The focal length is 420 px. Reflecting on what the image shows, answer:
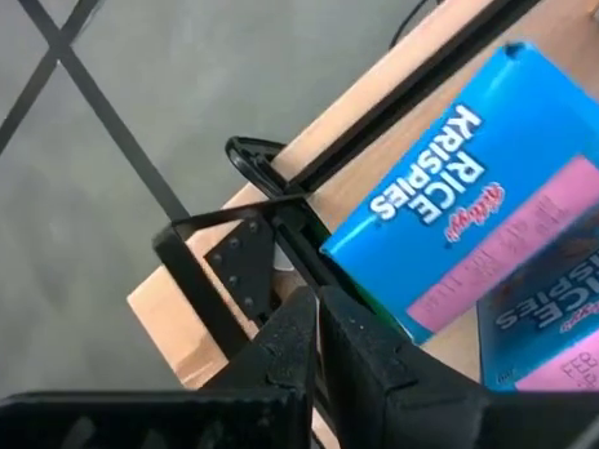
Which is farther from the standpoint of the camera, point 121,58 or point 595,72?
point 121,58

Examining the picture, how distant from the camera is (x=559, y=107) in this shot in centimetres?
9.4

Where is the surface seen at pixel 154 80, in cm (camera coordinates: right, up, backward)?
(-46.8, 46.3, -132.6)

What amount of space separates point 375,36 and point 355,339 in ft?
3.683

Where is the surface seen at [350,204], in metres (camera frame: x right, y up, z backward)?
(0.028, 0.011, -0.238)

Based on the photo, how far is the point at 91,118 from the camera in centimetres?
144.8

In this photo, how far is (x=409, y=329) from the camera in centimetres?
11.2

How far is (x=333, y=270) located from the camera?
28.2 cm

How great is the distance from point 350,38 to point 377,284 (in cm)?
109.9

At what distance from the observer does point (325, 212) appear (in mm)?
246

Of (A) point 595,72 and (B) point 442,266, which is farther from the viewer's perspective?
(A) point 595,72

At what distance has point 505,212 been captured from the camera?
100 mm

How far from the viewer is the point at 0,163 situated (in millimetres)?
1668

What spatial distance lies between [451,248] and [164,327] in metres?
0.315

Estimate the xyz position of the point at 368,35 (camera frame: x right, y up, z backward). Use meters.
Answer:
(0.173, 0.478, -1.072)

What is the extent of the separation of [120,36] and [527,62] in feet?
4.986

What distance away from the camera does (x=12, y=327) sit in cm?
181.7

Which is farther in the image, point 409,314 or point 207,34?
point 207,34

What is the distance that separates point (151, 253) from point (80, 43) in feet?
2.529

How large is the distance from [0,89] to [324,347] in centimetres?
201.2

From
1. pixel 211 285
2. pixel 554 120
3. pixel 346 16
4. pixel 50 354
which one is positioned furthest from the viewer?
pixel 50 354

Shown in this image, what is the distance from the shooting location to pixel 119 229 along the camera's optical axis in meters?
1.475

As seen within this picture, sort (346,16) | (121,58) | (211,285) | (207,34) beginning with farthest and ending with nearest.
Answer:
(121,58) > (207,34) > (346,16) > (211,285)
